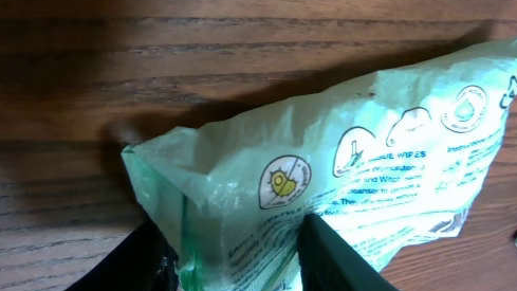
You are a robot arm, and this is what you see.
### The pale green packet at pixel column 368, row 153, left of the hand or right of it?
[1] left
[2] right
[2]

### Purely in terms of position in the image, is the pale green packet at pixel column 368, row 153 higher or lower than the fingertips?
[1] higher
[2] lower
[1]

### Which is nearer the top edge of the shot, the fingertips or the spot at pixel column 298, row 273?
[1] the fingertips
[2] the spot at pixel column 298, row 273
[1]

